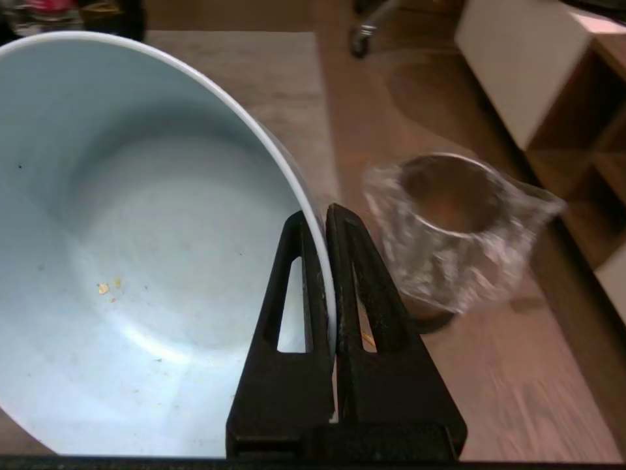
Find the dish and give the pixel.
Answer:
(98,261)

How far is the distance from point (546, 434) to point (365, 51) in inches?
52.87

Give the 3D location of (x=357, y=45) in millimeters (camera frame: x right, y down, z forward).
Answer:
(160, -696, 1569)

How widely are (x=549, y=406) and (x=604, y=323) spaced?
0.216m

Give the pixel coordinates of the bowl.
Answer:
[165,226]

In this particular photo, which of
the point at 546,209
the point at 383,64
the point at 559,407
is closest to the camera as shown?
the point at 546,209

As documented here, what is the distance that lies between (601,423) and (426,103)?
1024 millimetres

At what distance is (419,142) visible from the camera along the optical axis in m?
1.299

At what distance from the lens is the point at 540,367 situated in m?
0.854

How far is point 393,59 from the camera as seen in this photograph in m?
1.598

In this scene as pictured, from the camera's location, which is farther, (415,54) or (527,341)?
(415,54)

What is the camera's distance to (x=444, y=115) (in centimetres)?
139.5

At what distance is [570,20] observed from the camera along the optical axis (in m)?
0.918

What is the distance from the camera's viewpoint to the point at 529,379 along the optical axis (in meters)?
0.839

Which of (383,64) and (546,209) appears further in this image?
(383,64)

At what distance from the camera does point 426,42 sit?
1.682m

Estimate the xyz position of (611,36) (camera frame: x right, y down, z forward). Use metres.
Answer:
(0.575, -0.384, 0.849)

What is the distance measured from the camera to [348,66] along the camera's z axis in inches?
61.03

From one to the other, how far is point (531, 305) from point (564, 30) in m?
0.600
